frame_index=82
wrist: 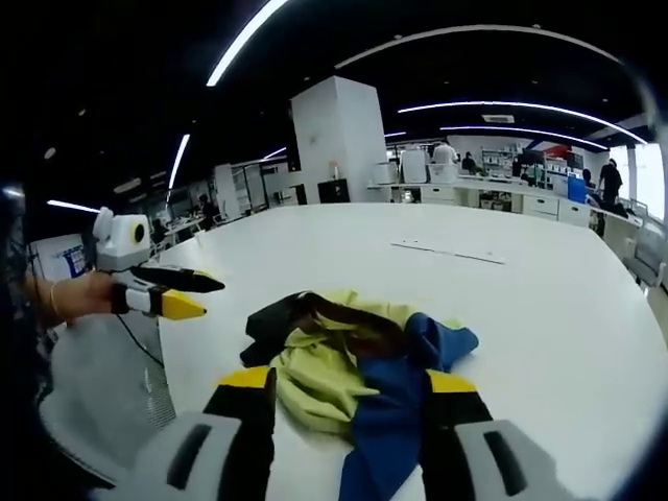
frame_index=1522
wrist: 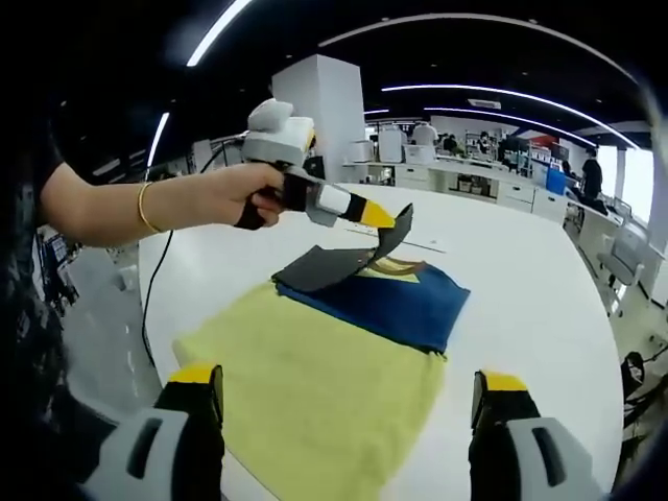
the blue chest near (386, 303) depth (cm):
33
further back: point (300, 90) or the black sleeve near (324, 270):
point (300, 90)
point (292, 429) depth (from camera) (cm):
18
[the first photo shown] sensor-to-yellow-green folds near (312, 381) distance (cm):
18
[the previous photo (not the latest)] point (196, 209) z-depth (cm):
444
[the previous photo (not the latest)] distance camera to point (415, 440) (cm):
13
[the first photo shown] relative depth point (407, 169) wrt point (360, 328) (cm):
200
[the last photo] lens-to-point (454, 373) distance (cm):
22
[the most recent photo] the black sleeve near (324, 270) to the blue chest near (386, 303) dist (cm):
15
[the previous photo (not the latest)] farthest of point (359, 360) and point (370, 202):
point (370, 202)
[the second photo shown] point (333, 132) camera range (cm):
253
